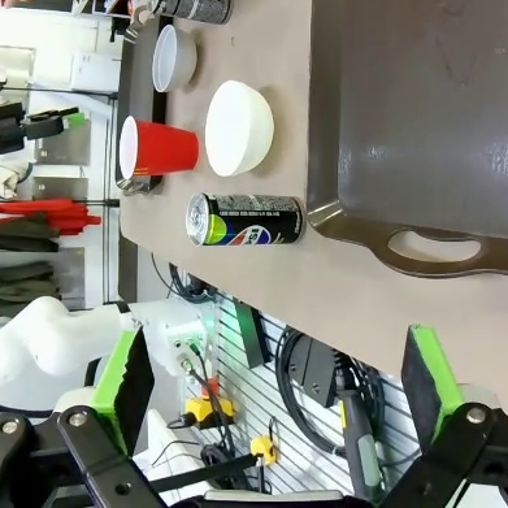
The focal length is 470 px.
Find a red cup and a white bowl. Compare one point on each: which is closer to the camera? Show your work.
Red cup: at (155, 150), depth ≈ 69.4 cm
White bowl: at (239, 118), depth ≈ 52.1 cm
Depths: 52.1 < 69.4
Closer to the camera: white bowl
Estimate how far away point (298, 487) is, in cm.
76.1
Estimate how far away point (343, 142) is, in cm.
44.1
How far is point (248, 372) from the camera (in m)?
0.895
